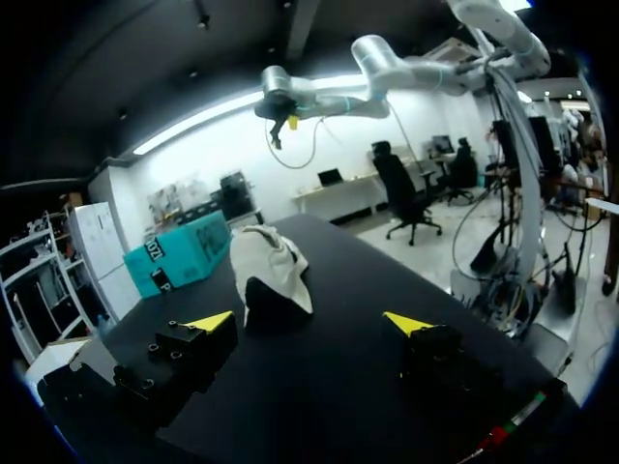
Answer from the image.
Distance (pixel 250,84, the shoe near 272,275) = 3.28 m
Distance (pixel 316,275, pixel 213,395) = 0.25 m
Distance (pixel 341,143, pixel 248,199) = 1.84 m
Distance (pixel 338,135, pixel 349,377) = 3.60 m
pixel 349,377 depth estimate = 0.14 m
